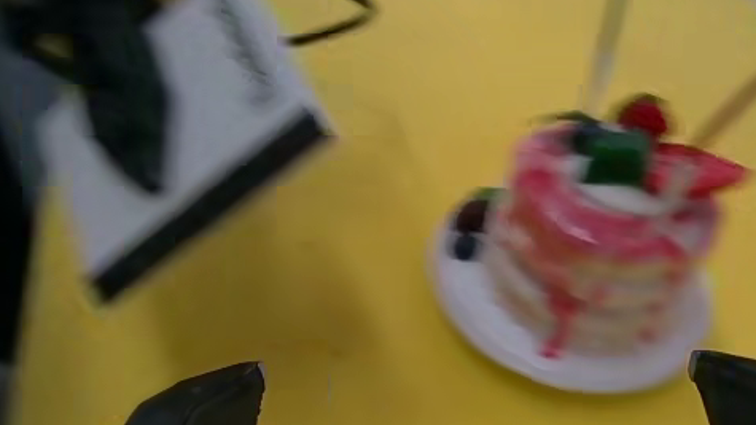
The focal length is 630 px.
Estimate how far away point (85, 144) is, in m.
0.19
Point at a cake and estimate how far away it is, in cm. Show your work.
Pixel: (591, 265)
Opposite edges: (497, 196), (695, 284)
Span in pixels = √((695 - 497)² + (284 - 196)²) = 217 px
Physical span ≈ 8.2 cm
Depth = focal length · physical span / span in pixels = 630 · 8.2 / 217 = 23.8 cm
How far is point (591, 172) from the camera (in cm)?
21.4
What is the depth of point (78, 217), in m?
0.18
